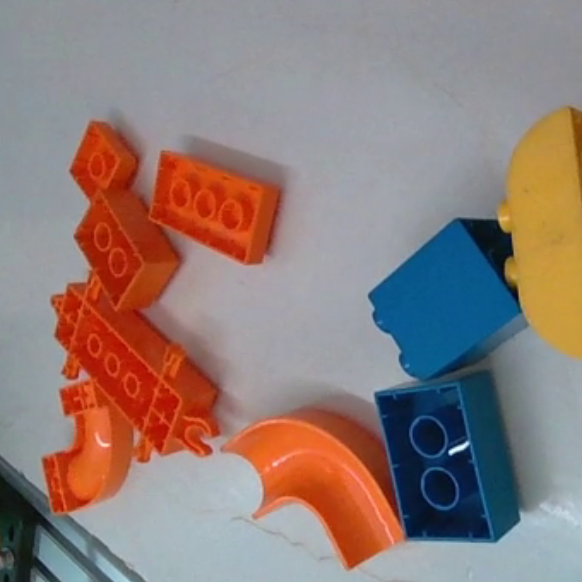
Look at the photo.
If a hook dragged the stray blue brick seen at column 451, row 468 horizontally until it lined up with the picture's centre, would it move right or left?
left
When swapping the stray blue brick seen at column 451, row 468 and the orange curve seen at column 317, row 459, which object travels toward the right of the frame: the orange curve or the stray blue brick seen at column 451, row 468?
the orange curve
